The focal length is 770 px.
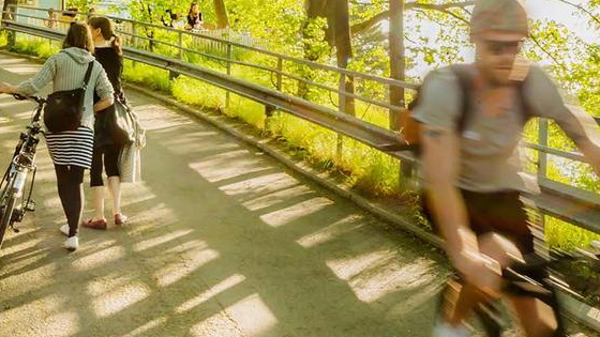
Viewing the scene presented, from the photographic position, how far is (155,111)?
1590cm

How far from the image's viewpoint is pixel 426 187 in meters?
3.61

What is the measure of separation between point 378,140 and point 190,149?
12.6 feet

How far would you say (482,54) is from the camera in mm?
3443

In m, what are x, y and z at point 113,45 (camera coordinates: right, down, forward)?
(-2.01, -1.33, 8.49)

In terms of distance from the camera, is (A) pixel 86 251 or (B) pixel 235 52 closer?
(A) pixel 86 251

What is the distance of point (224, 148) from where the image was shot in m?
12.6

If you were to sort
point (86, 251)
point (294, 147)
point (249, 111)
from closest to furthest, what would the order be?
point (86, 251) → point (294, 147) → point (249, 111)

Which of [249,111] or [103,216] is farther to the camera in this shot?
[249,111]

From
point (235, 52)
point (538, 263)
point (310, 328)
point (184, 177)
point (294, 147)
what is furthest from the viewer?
point (235, 52)

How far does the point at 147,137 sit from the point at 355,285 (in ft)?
23.4

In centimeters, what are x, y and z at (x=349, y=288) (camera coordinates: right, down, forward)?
(43, 104, 665)

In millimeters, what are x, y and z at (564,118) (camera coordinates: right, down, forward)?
(1236, -235, 3584)

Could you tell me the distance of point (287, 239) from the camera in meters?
8.02

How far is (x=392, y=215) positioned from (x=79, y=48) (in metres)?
3.78

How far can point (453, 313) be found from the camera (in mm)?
3855

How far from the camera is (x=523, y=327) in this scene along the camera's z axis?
11.1ft

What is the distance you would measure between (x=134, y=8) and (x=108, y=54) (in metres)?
30.5

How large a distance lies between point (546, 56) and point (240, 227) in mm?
17648

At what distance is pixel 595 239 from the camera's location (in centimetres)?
756

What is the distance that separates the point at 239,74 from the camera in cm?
2253

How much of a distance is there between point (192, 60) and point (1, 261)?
53.4 feet

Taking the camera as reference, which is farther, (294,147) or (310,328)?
(294,147)
